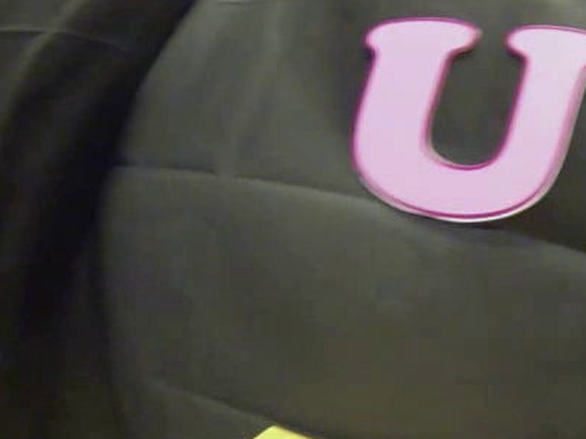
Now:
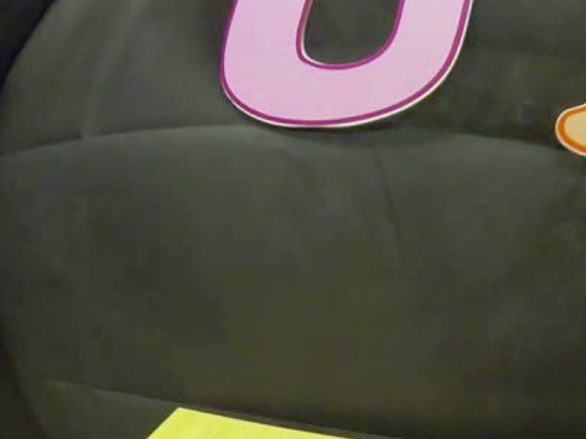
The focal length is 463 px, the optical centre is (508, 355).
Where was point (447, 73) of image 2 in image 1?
[545, 191]
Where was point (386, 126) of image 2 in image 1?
[489, 226]
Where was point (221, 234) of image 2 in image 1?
[338, 291]
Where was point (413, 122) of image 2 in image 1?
[512, 224]
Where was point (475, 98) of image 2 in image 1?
[562, 206]
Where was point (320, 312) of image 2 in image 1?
[411, 369]
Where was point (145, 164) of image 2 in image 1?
[275, 214]
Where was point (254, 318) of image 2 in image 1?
[353, 364]
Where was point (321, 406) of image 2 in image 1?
out of view
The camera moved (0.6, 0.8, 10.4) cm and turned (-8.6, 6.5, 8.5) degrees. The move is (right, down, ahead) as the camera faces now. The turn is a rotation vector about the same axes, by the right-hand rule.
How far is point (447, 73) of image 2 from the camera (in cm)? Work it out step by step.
Match in image 1: (545, 191)
Lens distortion: too large to triangulate
Estimated depth ~ 34.4 cm
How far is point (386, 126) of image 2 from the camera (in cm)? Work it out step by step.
Match in image 1: (489, 226)
Lens distortion: too large to triangulate
Estimated depth ~ 36.6 cm
